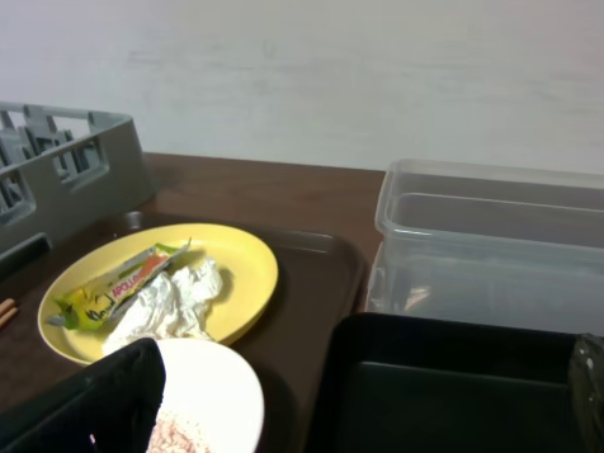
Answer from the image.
Does aligning the hand with the round yellow plate at pixel (227, 244) involve moving right? Return a boolean. Answer: False
gap between jaw tips and the black tray at pixel (439, 385)? Answer: 214 mm.
What forward distance along the approach axis separates the fingertips from the round yellow plate at pixel (227, 244)? Answer: 290 mm.
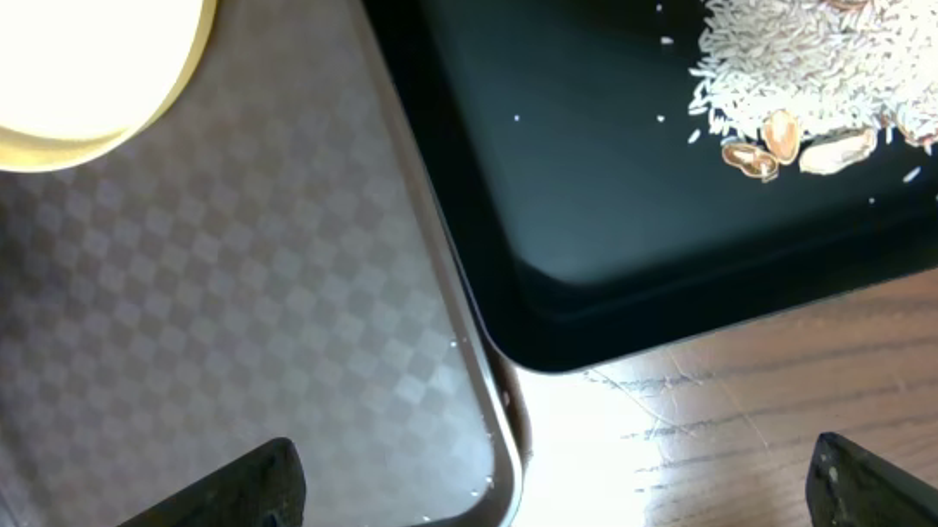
Does aligning the hand with the round yellow plate at pixel (102, 31) involve moving right? Return a boolean. Answer: False
gap between jaw tips and the black tray at pixel (627, 246)? Answer: 148 mm.
What forward distance along the approach axis separates the fingertips from the round yellow plate at pixel (102, 31)? Answer: 183 mm.
